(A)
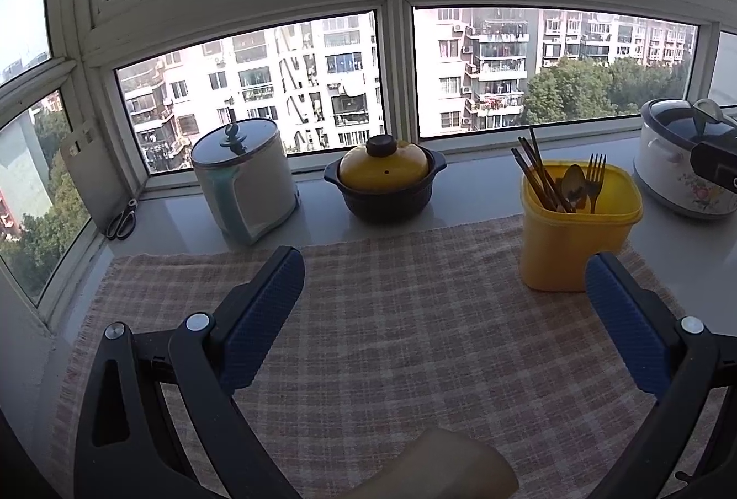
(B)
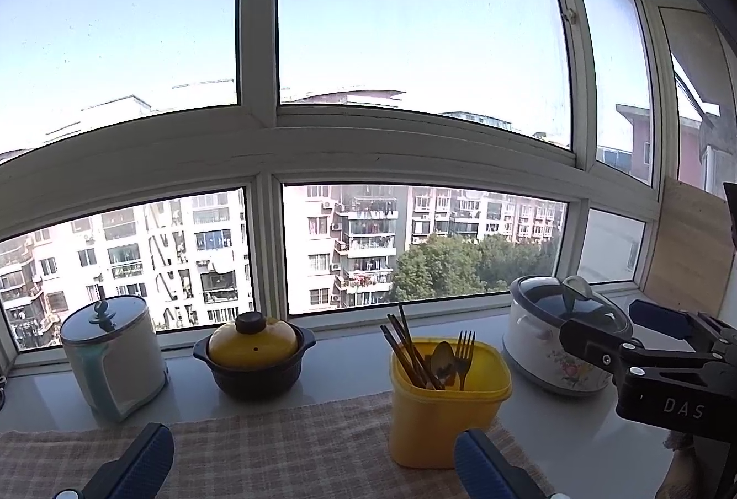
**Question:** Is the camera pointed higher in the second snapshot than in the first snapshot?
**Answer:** yes

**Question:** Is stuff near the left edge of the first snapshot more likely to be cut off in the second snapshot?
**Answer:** yes

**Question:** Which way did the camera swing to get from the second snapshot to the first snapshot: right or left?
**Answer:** left

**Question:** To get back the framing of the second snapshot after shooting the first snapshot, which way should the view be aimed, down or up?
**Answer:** up

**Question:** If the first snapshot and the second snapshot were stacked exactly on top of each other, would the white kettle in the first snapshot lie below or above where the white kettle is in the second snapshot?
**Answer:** above

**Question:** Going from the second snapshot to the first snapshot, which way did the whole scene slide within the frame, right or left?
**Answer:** right

